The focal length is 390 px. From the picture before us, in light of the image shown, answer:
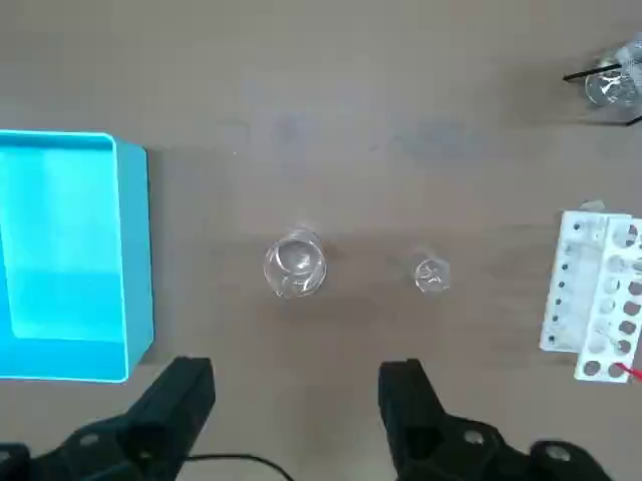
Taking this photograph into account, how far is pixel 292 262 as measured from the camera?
58.4cm

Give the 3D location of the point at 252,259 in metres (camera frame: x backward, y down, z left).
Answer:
(-0.585, 0.022, 0.108)

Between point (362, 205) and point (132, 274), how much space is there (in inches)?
13.16

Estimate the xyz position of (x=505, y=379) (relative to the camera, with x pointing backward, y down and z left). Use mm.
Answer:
(-623, 218, -293)

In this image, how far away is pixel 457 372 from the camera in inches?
24.45

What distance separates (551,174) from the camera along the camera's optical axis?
1.854ft

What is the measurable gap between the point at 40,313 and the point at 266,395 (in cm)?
37.6

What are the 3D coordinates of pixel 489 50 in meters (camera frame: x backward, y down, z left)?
(-0.533, -0.269, -0.229)

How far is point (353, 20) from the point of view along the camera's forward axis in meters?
0.526

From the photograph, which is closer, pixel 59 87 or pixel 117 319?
pixel 59 87

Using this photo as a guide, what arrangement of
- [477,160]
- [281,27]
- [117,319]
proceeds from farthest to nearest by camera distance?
[117,319], [477,160], [281,27]

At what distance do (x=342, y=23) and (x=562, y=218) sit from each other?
42.6 cm

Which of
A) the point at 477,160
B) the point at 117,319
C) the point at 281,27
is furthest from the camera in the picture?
the point at 117,319

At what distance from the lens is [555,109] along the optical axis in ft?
1.800

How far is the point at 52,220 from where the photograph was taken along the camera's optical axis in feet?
1.884

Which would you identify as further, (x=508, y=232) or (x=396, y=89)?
(x=508, y=232)

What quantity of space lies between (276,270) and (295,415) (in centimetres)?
24.7

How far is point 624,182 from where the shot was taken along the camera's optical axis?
0.568m

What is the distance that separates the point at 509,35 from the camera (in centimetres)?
53.0

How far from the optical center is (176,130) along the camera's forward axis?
551 mm

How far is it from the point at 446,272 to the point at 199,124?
16.66 inches

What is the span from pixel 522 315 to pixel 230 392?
0.480 metres

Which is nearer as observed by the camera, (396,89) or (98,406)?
(396,89)
